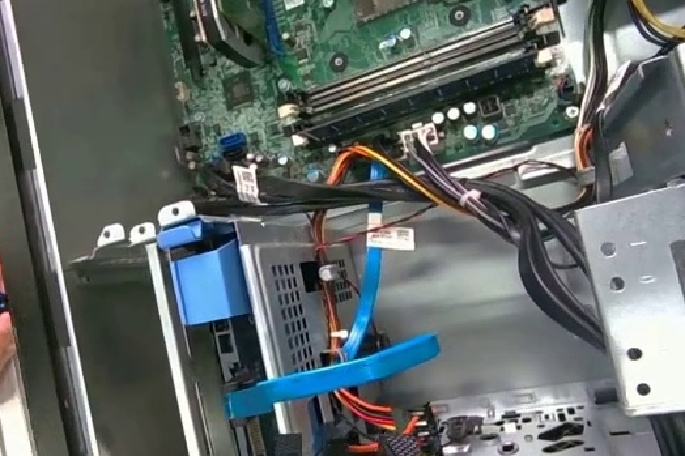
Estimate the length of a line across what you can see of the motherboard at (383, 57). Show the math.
True size ≈ 25.4 cm
Opposite edges: (173, 60), (562, 56)
Size in the image = √((562 − 173)² + (60 − 56)²) = 389 px
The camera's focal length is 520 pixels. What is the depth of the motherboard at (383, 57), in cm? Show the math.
Depth = focal length × true size ÷ size in the image = 520 × 25.4 ÷ 389 = 34.0 cm
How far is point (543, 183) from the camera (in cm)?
29.6
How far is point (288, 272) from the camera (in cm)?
23.9
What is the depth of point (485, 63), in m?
0.275
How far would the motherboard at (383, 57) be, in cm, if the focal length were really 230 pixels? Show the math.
Depth = focal length × true size ÷ size in the image = 230 × 25.4 ÷ 389 = 15.0 cm
